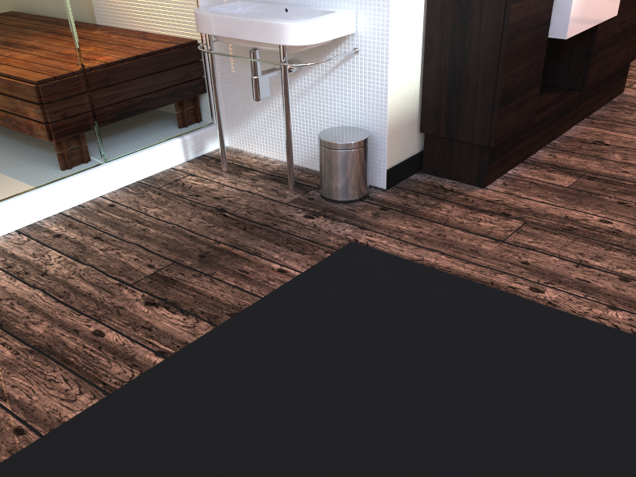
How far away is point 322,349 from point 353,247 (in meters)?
0.25

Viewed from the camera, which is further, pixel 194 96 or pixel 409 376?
pixel 194 96

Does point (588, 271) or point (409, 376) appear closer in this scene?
point (409, 376)

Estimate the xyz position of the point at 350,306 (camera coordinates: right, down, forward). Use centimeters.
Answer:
(4, 9, 88)

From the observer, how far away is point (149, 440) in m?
0.68

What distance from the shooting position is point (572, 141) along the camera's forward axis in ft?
11.8

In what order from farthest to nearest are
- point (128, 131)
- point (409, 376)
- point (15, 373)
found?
point (128, 131) → point (15, 373) → point (409, 376)

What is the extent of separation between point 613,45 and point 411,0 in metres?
1.56

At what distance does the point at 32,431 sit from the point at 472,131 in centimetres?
209

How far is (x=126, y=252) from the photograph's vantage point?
2.67 meters

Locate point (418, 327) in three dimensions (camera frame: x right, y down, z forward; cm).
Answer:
(12, 11, 84)

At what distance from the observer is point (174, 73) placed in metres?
3.32

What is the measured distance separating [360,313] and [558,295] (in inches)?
64.2

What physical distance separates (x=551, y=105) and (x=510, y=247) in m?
1.16

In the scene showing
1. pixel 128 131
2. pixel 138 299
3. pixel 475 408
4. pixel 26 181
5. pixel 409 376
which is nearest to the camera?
pixel 475 408

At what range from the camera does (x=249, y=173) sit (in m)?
3.33

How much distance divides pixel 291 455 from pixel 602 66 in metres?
3.64

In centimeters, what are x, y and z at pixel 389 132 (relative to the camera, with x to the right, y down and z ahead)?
(31, -45, 300)

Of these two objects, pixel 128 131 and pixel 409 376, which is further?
pixel 128 131

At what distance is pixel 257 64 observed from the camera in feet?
9.57

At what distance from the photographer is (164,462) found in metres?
0.66

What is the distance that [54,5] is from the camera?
2752 millimetres

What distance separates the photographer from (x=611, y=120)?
3861 mm
